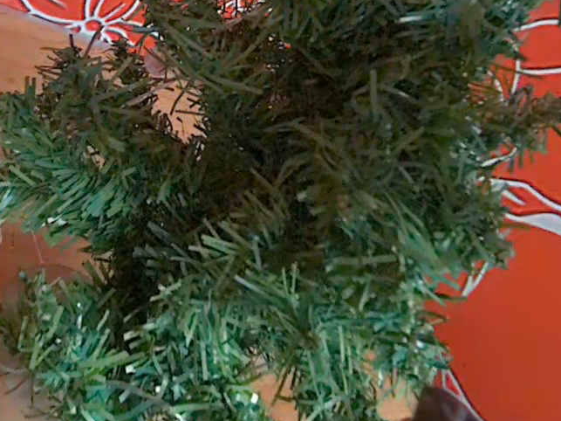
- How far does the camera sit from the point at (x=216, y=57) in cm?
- 24.2 cm.
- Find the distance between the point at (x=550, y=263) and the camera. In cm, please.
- 88.3 cm.
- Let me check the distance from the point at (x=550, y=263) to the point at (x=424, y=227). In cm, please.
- 70.5 cm.
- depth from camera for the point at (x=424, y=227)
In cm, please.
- 23.5 cm.
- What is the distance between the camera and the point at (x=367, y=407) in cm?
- 24.8 cm.
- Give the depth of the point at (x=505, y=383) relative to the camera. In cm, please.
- 90.7 cm.
